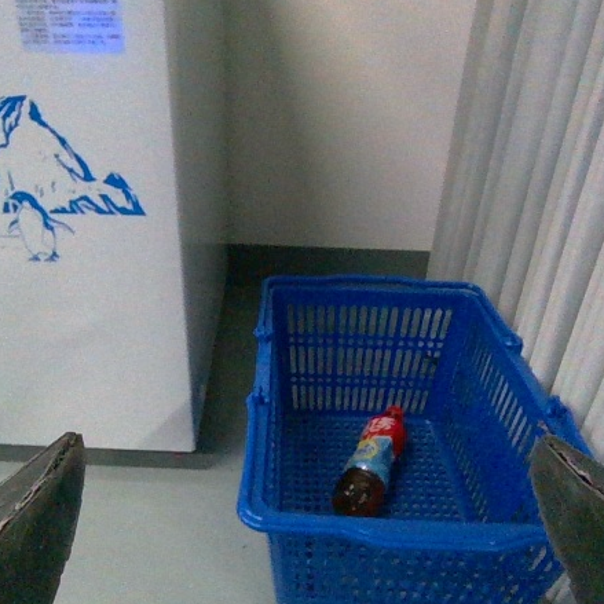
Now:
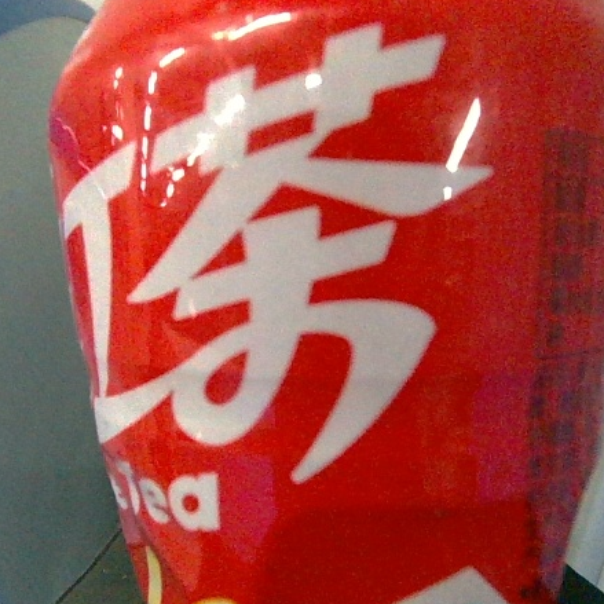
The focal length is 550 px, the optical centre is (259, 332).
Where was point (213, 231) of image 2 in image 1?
out of view
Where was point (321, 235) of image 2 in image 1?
out of view
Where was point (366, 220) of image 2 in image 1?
out of view
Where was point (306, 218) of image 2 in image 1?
out of view
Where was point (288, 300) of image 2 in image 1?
out of view
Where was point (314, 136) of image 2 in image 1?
out of view
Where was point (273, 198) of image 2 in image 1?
out of view
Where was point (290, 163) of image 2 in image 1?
out of view
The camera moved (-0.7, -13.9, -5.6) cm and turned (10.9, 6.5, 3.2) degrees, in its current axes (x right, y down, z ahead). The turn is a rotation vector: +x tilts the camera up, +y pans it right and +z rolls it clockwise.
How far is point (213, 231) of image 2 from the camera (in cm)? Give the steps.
Same point in image 1: out of view, so can't triangulate
Estimated depth ≈ 6.0 cm
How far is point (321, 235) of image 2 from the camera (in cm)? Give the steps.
Same point in image 1: out of view, so can't triangulate
Estimated depth ≈ 5.8 cm
